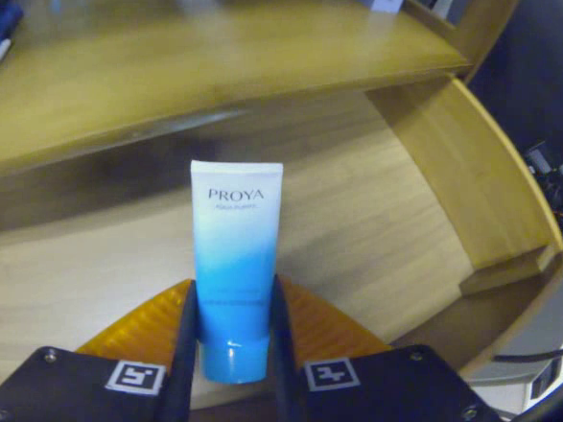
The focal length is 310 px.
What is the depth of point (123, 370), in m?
0.061
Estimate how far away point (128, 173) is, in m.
0.249
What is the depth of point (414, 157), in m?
0.271
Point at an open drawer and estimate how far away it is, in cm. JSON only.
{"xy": [344, 211], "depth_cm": 24.2}
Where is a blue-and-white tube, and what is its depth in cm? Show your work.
Location: (236, 259)
Edges: (195, 271), (275, 274)
Apparent size = √((275 − 195)² + (274 − 271)²) = 80 px
Real size ≈ 3.3 cm
Depth = focal length × real size ÷ apparent size = 310 × 3.3 ÷ 80 = 12.8 cm
